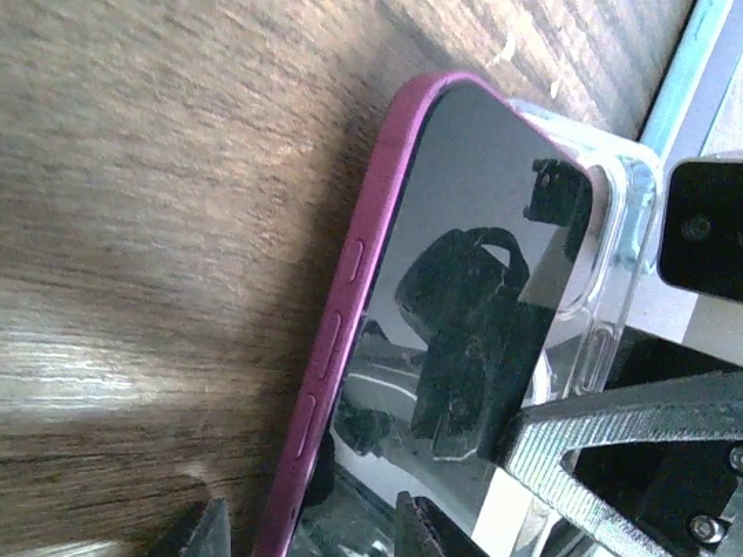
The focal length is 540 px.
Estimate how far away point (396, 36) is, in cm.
9.2
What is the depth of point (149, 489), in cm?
8.4
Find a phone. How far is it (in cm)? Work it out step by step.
Pixel: (702, 240)
Edge pixels: (700, 158), (700, 291)
Size in pixels = 291 - 158 = 133 px
Real size: about 4.4 cm
Depth = focal length * real size / size in pixels = 540 * 4.4 / 133 = 17.9 cm
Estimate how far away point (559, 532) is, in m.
0.389
